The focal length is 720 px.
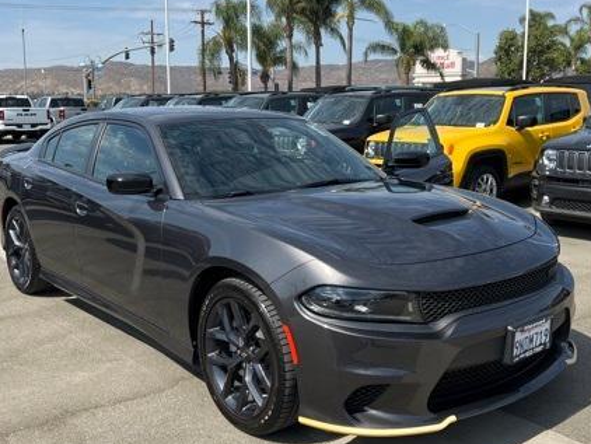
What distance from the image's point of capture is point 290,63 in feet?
128

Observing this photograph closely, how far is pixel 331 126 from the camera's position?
12.5 metres

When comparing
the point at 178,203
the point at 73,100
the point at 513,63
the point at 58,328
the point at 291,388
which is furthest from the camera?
the point at 513,63

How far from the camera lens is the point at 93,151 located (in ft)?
15.9

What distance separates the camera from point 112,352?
180 inches

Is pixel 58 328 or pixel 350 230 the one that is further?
pixel 58 328

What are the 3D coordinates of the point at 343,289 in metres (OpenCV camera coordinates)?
(0.20, 0.28, 2.96)

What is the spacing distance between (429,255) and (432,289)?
204 millimetres

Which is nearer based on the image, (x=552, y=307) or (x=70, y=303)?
(x=552, y=307)

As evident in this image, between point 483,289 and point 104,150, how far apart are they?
2759 mm

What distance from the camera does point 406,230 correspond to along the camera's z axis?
331 cm

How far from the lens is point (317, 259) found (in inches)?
119

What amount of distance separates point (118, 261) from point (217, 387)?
3.75 ft

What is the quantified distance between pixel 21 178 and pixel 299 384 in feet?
11.5

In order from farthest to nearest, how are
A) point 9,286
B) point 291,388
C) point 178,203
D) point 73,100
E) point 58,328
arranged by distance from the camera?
1. point 73,100
2. point 9,286
3. point 58,328
4. point 178,203
5. point 291,388

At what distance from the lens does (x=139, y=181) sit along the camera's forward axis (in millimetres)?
3846

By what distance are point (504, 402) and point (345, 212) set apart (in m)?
1.14

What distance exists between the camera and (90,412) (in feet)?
12.3

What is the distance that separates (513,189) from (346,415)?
7679mm

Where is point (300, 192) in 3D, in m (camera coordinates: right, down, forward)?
(0.03, -0.16, 3.93)

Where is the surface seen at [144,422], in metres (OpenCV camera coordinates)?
(-0.75, 0.99, 3.62)

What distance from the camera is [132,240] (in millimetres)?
4095

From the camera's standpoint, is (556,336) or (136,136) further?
(136,136)
